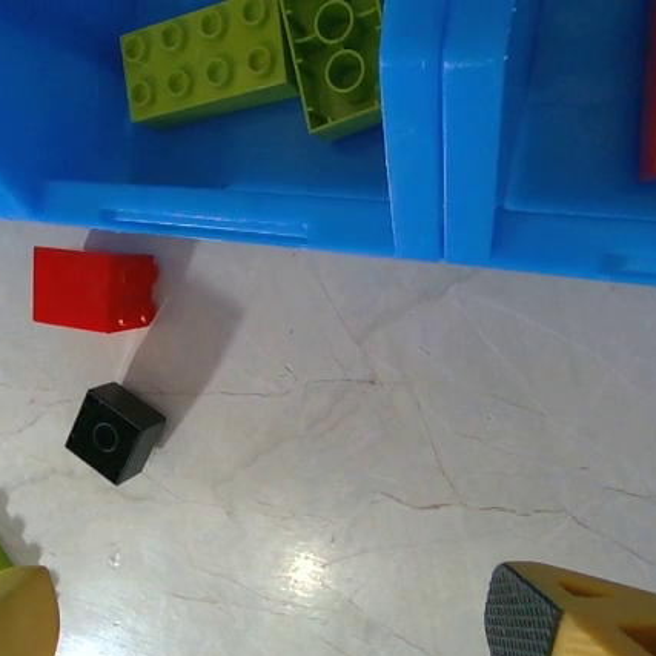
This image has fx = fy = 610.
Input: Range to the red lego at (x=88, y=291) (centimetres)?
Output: 24.0 cm
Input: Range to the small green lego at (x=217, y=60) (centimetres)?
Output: 21.1 cm
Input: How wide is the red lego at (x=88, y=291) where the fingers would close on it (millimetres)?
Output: 31 mm
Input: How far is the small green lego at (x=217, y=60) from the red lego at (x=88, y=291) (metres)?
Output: 0.098 m
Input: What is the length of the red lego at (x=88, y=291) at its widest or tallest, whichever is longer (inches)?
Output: 1.9 in
